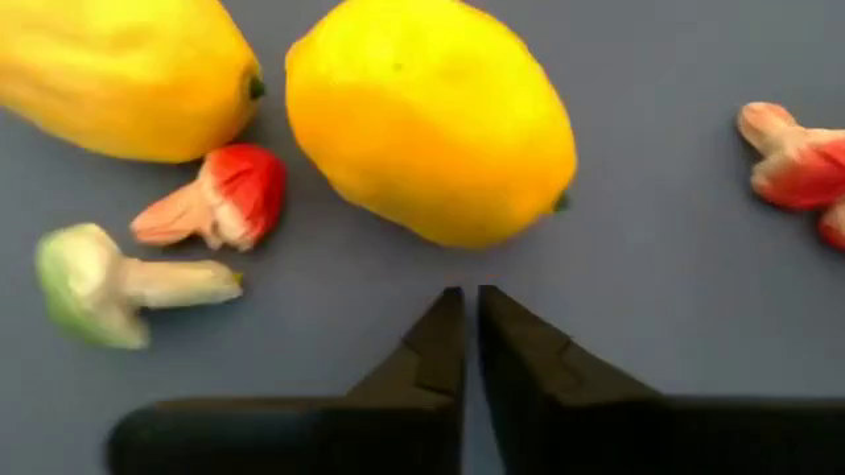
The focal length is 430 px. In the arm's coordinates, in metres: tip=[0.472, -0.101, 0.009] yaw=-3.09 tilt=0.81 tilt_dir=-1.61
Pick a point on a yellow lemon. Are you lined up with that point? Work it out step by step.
Yellow lemon: at (429, 119)
Where the gripper would land if lowered straight down: (459, 316)
Offset right in the picture ≈ -0.013 m
Offset up in the picture ≈ 0.020 m
Picture right, in the arm's axes = (cos(yaw), sin(yaw)) = (cos(-3.09), sin(-3.09)) = (-0.999, -0.052)
Picture up, in the arm's axes = (-sin(yaw), cos(yaw)) = (0.052, -0.999)
Move = offset right · picture right + offset up · picture up = -0.013 · (-0.999, -0.052) + 0.020 · (0.052, -0.999) = (0.014, -0.019) m
Target = tip + move = (0.472, -0.101) + (0.014, -0.019) = (0.486, -0.120) m
Length of the move = √(0.014² + (-0.019)²) = 0.024 m
Lined up (within 0.02 m)? 0.024 ≥ 0.02, so no
